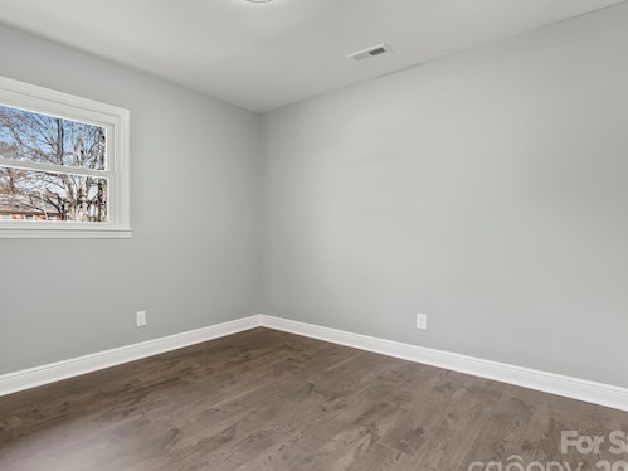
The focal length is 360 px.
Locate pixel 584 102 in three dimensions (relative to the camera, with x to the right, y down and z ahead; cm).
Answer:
(179, -88, 253)

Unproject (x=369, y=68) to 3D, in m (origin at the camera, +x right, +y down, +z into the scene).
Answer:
(0.48, -1.48, 3.22)

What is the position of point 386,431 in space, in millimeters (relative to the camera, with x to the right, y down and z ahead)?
(405, 1103, 2054)

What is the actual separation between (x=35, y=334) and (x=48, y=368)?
0.28m

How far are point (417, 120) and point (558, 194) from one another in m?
1.22

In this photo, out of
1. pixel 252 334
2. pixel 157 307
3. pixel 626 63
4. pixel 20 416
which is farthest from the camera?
pixel 252 334

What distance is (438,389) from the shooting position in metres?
2.62

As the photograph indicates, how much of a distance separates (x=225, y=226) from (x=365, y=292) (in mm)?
1679

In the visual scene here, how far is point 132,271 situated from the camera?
3.07m

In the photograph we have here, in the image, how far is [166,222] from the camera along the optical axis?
334 cm

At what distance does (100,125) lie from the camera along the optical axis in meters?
2.88

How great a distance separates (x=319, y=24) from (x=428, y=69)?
1131 millimetres

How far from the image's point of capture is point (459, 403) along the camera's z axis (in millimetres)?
2415

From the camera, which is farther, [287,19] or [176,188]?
[176,188]

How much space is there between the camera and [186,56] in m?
2.86

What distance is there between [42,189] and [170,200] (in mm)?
1041

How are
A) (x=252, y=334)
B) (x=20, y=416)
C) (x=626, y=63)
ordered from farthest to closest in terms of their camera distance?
(x=252, y=334), (x=626, y=63), (x=20, y=416)

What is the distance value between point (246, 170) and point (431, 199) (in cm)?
213

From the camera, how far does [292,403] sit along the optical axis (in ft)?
7.70

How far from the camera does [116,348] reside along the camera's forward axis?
294 centimetres

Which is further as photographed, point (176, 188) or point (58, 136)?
point (176, 188)

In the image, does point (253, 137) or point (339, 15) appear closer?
point (339, 15)

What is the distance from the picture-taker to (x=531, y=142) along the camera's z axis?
8.87 feet
